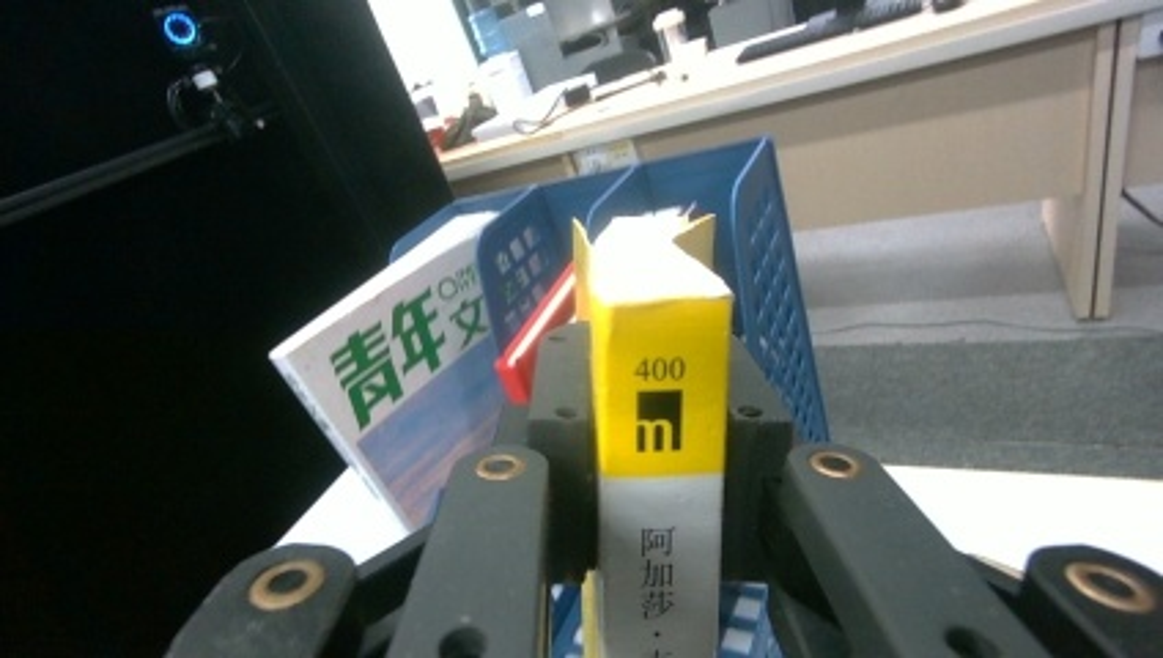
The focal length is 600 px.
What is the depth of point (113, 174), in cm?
118.8
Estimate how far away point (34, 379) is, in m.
1.065
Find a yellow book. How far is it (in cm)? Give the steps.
Pixel: (673, 582)
Edges: (595, 438), (722, 434)
Span in the image = √((722 - 595)² + (438 - 434)²) = 127 px
True span ≈ 1.6 cm
Distance = focal length × true span / span in the image = 600 × 1.6 / 127 = 7.6 cm
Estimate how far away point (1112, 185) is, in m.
1.237
